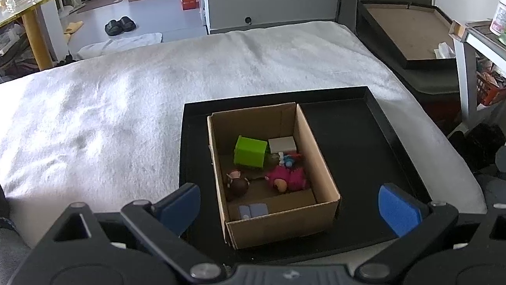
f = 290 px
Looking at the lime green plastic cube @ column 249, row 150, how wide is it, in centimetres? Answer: Approx. 4.6 cm.
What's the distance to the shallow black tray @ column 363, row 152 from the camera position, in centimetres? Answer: Approx. 50.3 cm.
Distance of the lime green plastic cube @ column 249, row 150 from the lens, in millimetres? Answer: Approx. 422 mm.
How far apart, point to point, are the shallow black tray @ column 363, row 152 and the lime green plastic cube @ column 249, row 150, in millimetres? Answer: Approx. 208 mm.
